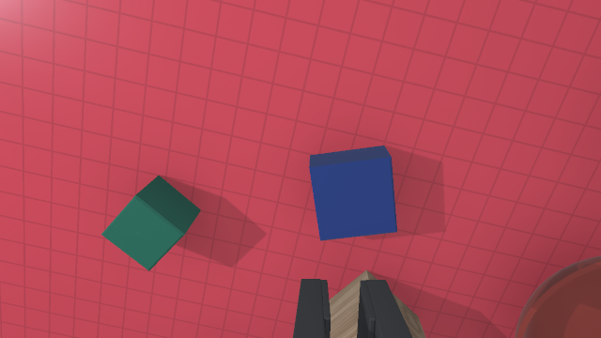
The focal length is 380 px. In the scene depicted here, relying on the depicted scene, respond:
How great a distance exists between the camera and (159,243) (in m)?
0.162

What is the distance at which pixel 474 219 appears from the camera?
0.591ft

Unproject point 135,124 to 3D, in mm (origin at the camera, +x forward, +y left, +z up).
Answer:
(172, 74, 20)

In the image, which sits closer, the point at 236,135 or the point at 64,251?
the point at 236,135

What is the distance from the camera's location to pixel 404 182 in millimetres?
176

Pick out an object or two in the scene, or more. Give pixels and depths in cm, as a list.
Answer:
- block (353, 192): 15.8 cm
- bowl (565, 305): 18.8 cm

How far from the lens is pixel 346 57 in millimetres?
159

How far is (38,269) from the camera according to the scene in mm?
199

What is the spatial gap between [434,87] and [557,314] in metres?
0.131

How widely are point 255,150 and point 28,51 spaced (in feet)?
0.344

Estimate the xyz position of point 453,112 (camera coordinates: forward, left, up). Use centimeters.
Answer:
(16.4, -6.5, 2.4)

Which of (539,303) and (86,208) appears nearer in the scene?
(539,303)

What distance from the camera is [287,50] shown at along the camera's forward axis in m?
0.159

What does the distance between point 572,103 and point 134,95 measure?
18.7 centimetres

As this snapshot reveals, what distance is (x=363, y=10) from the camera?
0.153 meters

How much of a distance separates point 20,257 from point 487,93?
0.783 feet

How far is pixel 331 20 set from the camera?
15.5 centimetres

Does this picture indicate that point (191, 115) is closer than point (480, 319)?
Yes
